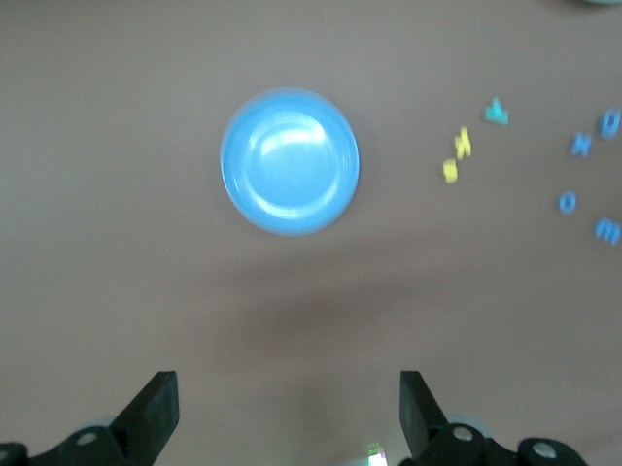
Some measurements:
**Question:** What depth would a depth sensor at the camera report for the blue plate? Report lengths in centimeters. (Use 'unknown' if it's out of view.)
**Answer:** around 55.4 cm

